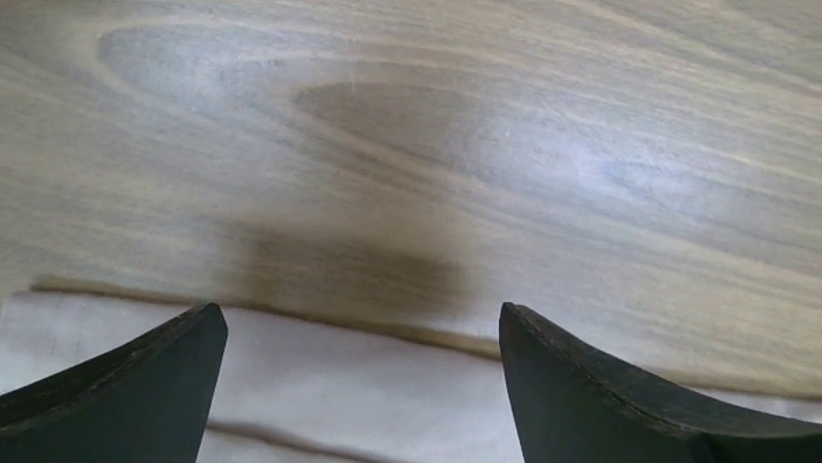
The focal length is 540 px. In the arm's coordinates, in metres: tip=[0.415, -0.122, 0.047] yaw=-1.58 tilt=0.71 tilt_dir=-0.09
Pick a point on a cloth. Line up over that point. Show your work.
Cloth: at (361, 456)
Going straight down, the gripper lands at: (358, 293)
Error right in the picture ≈ 0.001 m
Error up in the picture ≈ -0.059 m
Picture right, in the arm's axes = (cos(yaw), sin(yaw)) = (cos(-1.58), sin(-1.58)) = (-0.009, -1.000)
Picture up, in the arm's axes = (-sin(yaw), cos(yaw)) = (1.000, -0.009)
Move = error right × picture right + error up × picture up = 0.001 × (-0.009, -1.000) + (-0.059) × (1.000, -0.009) = (-0.059, 0.000) m
New position = tip + move = (0.415, -0.122) + (-0.059, 0.000) = (0.356, -0.122) m
Length of the move = √((-0.059)² + 0.000²) = 0.059 m
Lined up to begin with (within 0.02 m)? 0.059 ≥ 0.02, so no
